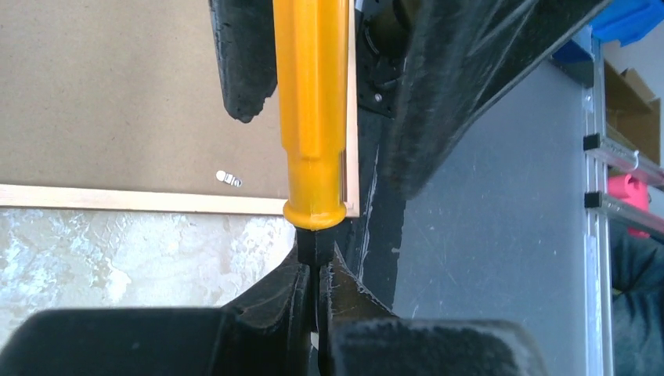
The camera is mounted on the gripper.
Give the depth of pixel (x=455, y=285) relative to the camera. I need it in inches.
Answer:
It's 16.9 inches away.
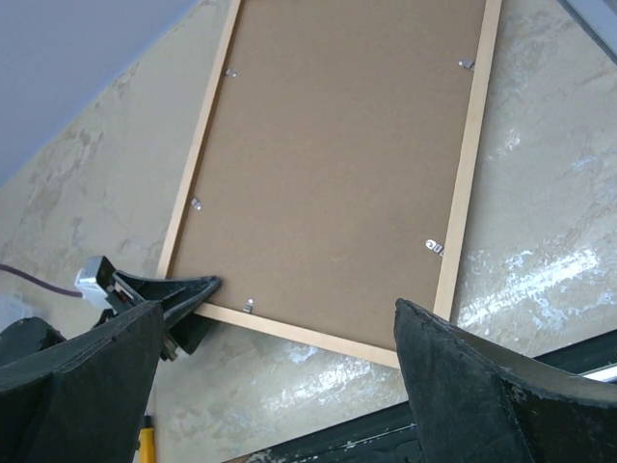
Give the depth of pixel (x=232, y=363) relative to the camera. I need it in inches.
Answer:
It's 19.8 inches away.
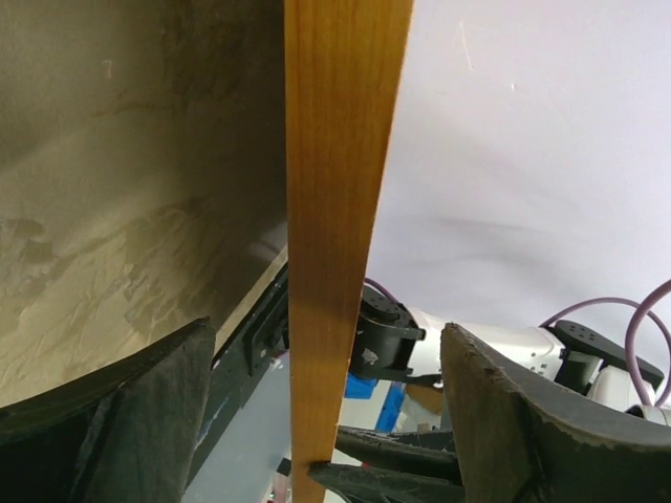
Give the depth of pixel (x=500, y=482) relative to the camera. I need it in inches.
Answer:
It's 3.5 inches away.
